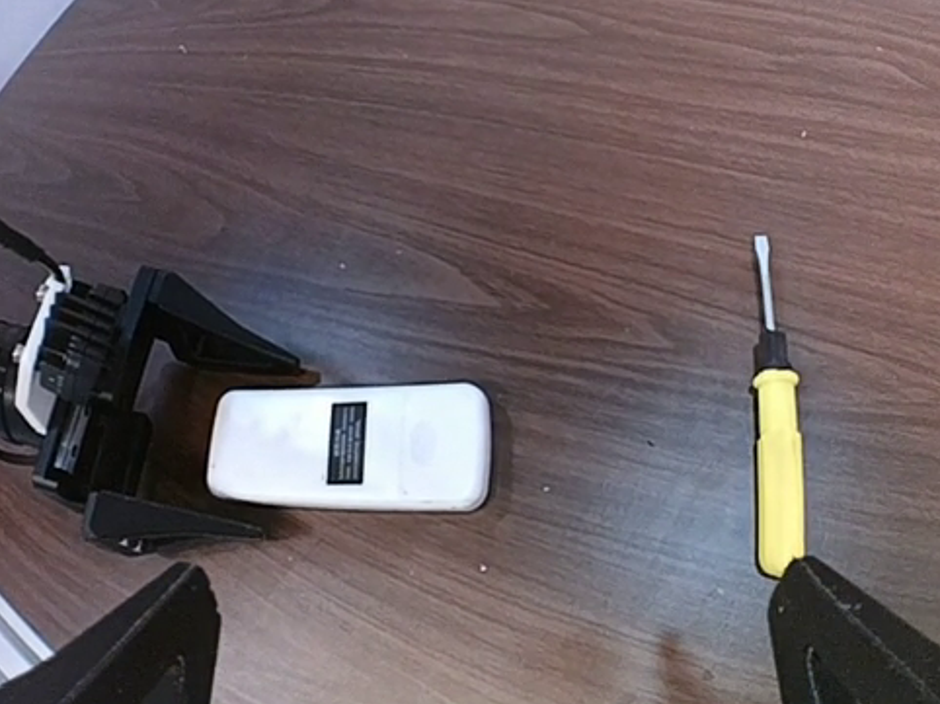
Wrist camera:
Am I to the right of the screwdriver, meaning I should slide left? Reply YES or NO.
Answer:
NO
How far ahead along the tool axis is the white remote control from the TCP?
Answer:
about 15.1 cm
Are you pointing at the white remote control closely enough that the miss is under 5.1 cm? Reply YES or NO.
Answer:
NO
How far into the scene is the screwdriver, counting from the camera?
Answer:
about 23.0 cm
